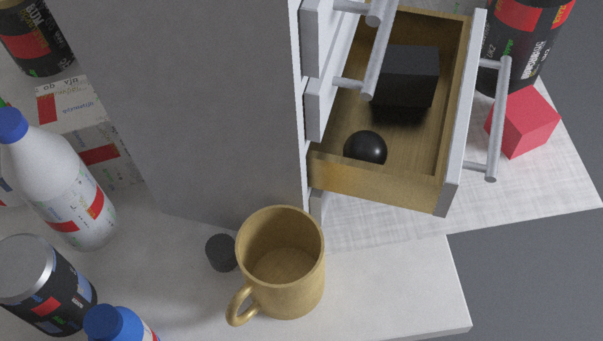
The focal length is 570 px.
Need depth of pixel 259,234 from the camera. 57.4 cm.
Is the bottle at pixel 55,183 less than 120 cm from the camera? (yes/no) Yes.
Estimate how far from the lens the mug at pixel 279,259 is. 62.0 cm.
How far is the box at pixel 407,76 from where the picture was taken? 55.6 cm.
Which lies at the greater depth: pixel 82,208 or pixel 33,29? Pixel 33,29.
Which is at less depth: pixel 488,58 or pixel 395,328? Pixel 395,328.
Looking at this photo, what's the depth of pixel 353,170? 50.7 cm.
